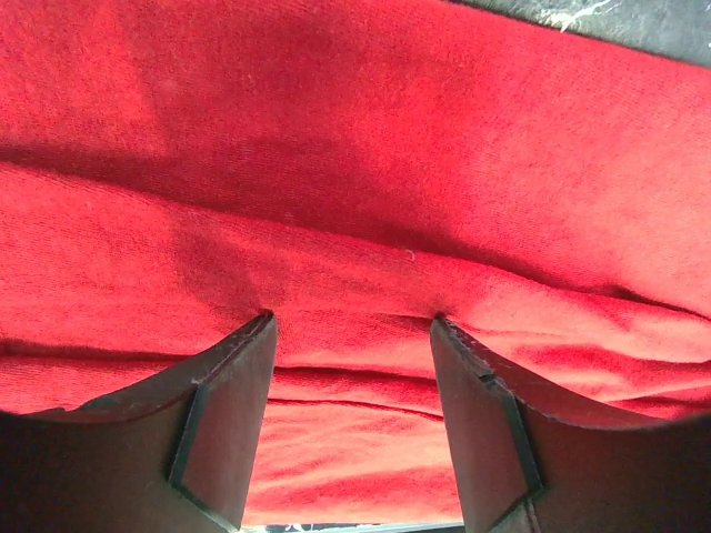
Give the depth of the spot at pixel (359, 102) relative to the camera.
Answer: 108 millimetres
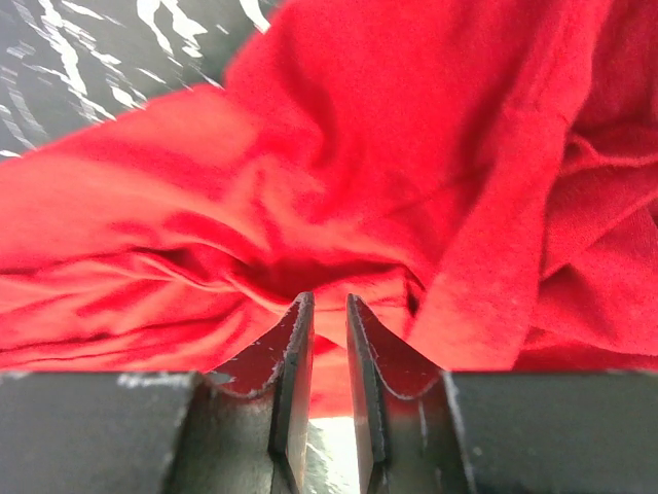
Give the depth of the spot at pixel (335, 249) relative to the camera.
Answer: 202 millimetres
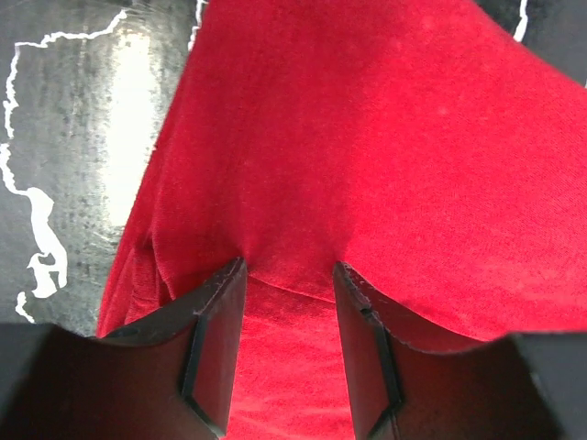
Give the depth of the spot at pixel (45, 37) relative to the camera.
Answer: 101 millimetres
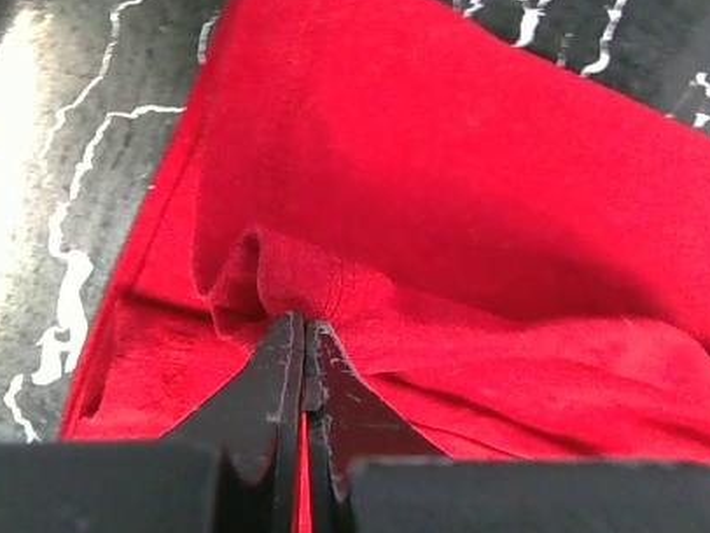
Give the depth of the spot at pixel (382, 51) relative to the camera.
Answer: 209 millimetres
